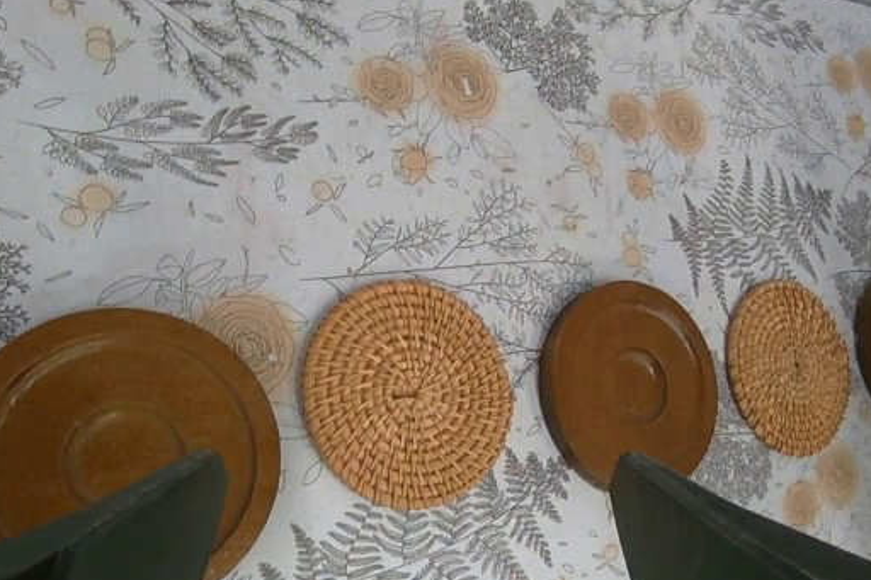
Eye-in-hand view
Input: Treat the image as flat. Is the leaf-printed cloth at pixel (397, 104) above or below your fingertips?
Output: above
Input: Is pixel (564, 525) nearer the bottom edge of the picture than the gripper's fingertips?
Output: yes
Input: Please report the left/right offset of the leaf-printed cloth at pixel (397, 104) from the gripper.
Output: left 1.3 cm
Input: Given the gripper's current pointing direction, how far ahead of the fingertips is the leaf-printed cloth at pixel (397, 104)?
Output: 21.5 cm
